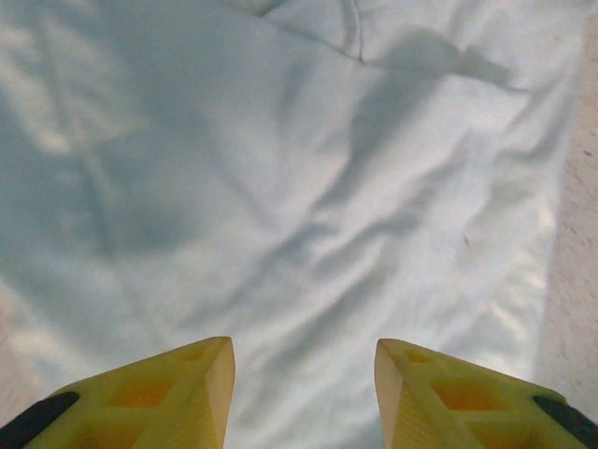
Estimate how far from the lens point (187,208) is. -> 13.3 centimeters.
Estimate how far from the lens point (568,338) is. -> 22.9 centimeters.
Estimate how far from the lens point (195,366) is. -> 7.4 centimeters.
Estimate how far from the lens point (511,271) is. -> 19.7 centimeters.
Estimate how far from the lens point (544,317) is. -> 21.7 centimeters.
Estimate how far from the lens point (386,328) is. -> 17.8 centimeters.
